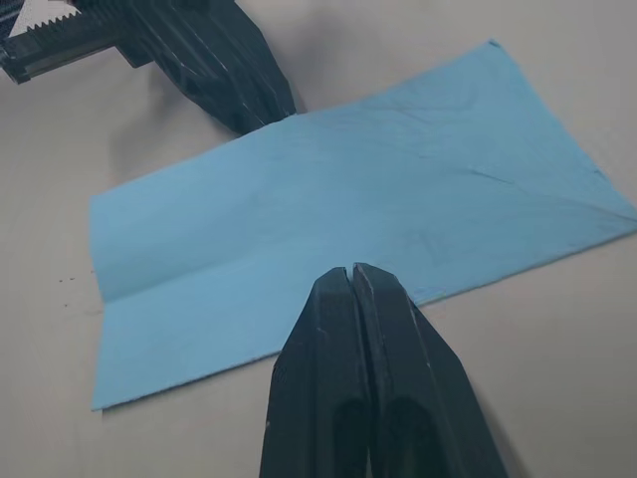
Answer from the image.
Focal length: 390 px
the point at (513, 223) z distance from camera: 101 mm
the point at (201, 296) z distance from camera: 112 mm
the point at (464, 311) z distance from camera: 93 mm
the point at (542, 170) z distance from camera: 106 mm
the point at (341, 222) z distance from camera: 114 mm
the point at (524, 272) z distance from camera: 95 mm
